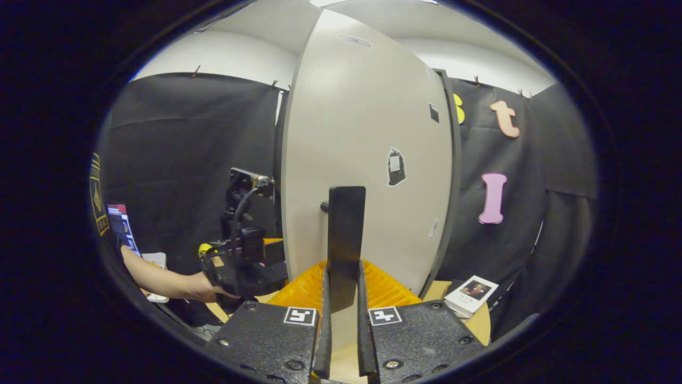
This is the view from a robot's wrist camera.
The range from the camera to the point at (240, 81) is 30.1 inches.
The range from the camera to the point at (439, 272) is 30.2 inches.
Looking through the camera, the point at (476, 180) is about 26.7 inches away.
